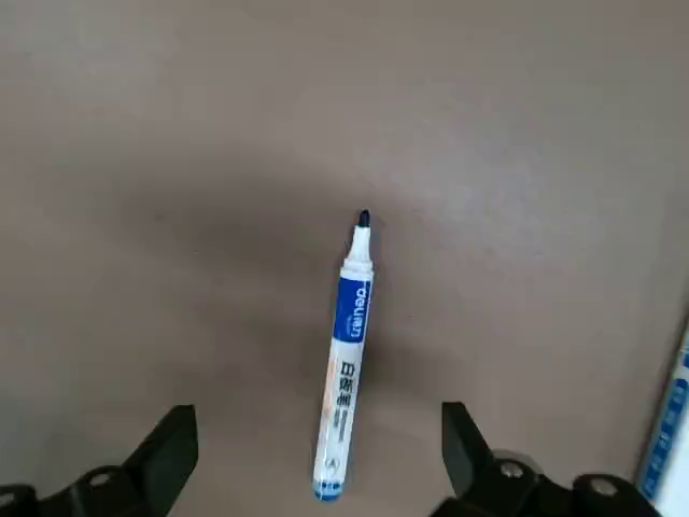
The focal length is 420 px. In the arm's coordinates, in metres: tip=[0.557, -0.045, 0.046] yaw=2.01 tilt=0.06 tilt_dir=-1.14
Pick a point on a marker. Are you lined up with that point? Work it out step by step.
Marker: pixel (345, 365)
Where the gripper would land: (331, 372)
Offset right in the picture: about 0.006 m
Offset up in the picture: about 0.004 m
Picture right, in the arm's axes = (cos(yaw), sin(yaw)) = (cos(2.01), sin(2.01)) = (-0.425, 0.905)
Picture up, in the arm's axes = (-sin(yaw), cos(yaw)) = (-0.905, -0.425)
Move = offset right * picture right + offset up * picture up = 0.006 * (-0.425, 0.905) + 0.004 * (-0.905, -0.425) = (-0.006, 0.004) m
Target = tip + move = (0.557, -0.045) + (-0.006, 0.004) = (0.551, -0.041) m
Distance to move = sqrt((-0.006)^2 + 0.004^2) = 0.007 m
Lined up (within 0.02 m)? 0.007 < 0.02, so yes
